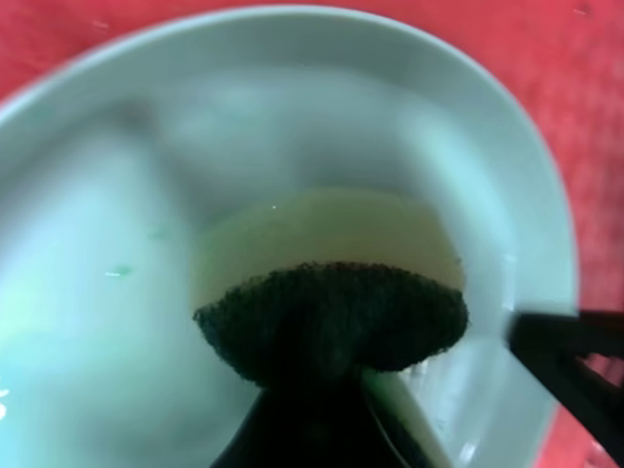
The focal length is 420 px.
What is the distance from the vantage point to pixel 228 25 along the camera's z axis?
3.43 inches

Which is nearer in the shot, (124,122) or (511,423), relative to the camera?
(124,122)

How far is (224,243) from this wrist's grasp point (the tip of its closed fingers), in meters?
0.04

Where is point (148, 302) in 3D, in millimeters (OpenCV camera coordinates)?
(-35, 15, 91)

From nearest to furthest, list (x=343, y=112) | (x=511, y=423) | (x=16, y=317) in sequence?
(x=16, y=317) < (x=343, y=112) < (x=511, y=423)

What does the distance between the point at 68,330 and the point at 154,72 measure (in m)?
0.05

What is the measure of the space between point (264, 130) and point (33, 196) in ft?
0.15

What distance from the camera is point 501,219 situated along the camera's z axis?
0.12m

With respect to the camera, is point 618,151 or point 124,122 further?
point 618,151

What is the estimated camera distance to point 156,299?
9.2 centimetres

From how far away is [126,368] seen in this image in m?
0.09

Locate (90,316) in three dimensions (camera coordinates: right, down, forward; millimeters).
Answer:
(-45, 17, 86)

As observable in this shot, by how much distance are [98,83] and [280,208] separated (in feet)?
0.15

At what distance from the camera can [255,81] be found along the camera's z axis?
8.9 centimetres

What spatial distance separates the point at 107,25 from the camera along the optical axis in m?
0.09

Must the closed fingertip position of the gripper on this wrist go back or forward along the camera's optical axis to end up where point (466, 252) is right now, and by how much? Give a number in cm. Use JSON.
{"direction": "forward", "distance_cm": 2.9}

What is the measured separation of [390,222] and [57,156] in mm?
77

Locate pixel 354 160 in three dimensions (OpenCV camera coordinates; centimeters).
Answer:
(1.0, -1.8, 10.4)

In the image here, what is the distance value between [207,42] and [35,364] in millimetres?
73

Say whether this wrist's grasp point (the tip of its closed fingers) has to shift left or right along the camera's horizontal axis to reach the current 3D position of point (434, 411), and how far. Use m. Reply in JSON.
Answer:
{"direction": "right", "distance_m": 0.042}

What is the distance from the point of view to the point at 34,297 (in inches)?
3.14

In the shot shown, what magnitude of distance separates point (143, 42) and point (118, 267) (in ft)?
0.15

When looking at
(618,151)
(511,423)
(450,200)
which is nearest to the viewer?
(450,200)

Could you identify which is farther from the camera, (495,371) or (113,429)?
(495,371)

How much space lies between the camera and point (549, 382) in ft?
0.46

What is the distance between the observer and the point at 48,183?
3.02 inches

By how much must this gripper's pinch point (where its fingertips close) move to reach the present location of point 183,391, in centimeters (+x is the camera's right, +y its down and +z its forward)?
(-3.0, 0.3, 0.4)
